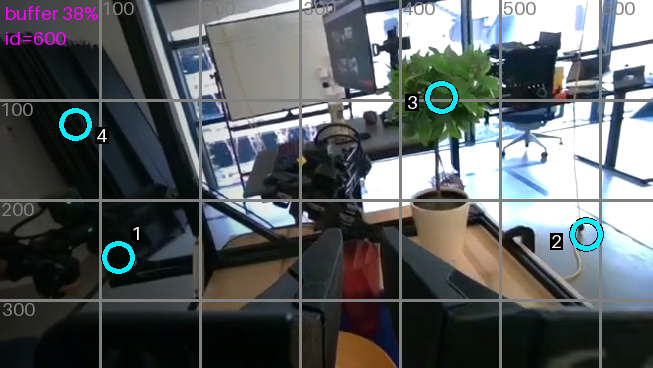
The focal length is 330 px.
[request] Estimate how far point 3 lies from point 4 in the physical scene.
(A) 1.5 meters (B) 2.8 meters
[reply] (B)
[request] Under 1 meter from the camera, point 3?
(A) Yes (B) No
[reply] (A)
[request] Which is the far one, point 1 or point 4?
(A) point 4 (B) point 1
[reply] (A)
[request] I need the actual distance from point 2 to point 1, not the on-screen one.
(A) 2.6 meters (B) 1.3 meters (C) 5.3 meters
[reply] (A)
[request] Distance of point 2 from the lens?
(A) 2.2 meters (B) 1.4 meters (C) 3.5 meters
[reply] (A)
